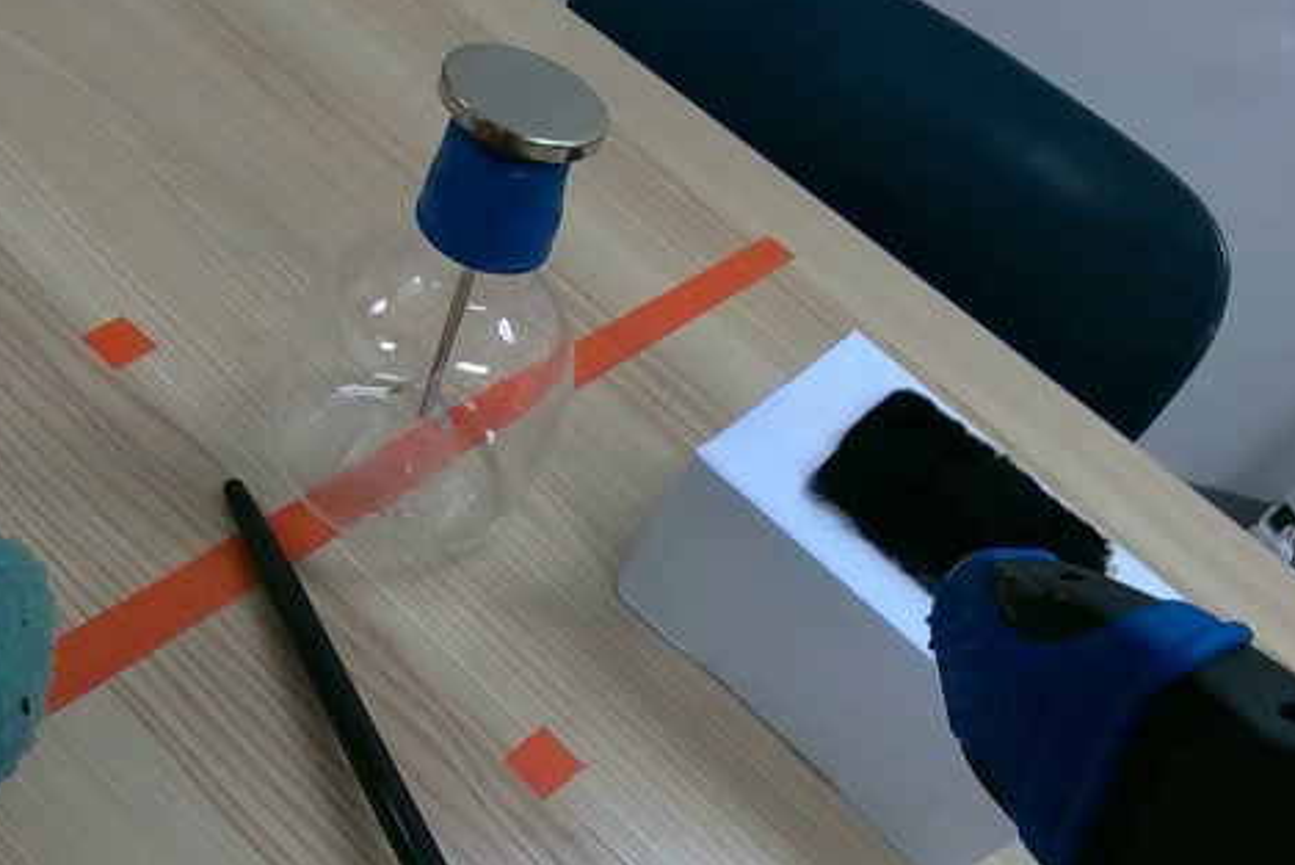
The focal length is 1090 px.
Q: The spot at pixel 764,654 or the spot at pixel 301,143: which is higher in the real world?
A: the spot at pixel 764,654
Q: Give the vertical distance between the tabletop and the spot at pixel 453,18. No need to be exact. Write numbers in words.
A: zero centimetres
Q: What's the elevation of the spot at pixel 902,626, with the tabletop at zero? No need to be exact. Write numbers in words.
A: eight centimetres
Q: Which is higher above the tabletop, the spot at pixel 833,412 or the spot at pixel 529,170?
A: the spot at pixel 529,170
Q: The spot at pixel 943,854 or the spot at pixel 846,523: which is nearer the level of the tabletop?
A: the spot at pixel 943,854
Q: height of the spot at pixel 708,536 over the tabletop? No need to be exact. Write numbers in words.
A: five centimetres
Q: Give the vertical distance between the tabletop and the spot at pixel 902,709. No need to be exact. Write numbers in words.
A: five centimetres
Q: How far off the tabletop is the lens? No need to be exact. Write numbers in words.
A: thirty-one centimetres
